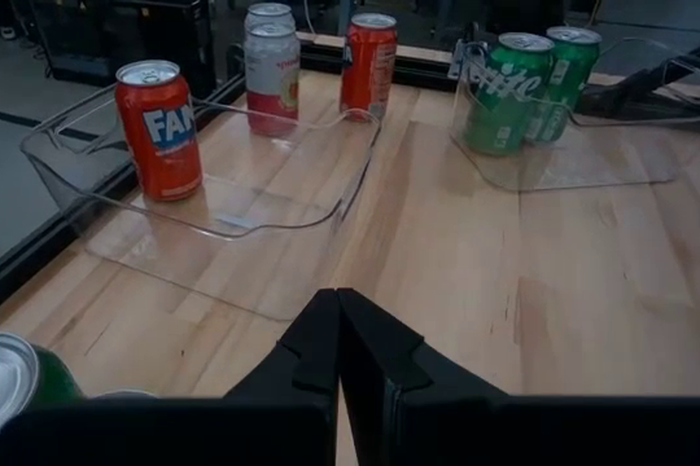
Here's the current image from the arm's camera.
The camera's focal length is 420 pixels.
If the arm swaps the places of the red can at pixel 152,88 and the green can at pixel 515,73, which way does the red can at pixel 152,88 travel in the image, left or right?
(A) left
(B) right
(B)

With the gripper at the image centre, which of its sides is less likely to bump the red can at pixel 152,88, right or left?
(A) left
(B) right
(B)

